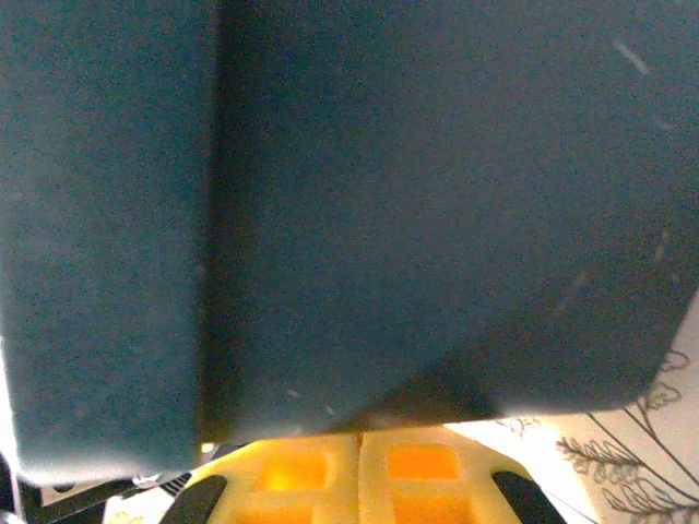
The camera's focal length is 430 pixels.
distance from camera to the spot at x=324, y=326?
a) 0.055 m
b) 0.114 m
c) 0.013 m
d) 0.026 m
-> a) 0.055 m
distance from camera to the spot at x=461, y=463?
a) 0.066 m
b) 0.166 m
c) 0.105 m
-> a) 0.066 m
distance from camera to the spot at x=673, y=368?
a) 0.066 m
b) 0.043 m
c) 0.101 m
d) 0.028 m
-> a) 0.066 m
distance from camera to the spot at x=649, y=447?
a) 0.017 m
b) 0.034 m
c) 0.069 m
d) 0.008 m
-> c) 0.069 m
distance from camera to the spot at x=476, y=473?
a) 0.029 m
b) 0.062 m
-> b) 0.062 m
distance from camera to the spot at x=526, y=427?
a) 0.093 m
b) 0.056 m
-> a) 0.093 m
